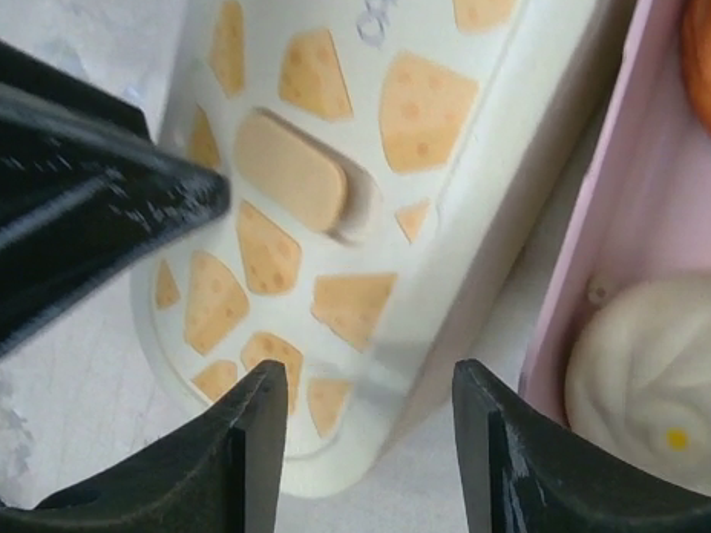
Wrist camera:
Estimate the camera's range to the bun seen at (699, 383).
Approximately 12.9 cm

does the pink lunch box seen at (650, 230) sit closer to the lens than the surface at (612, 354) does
No

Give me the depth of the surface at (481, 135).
Approximately 13.3 cm

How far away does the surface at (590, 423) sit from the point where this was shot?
Approximately 14.5 cm

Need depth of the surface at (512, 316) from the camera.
Approximately 19.3 cm

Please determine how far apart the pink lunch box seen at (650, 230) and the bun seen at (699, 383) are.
Approximately 4.6 cm

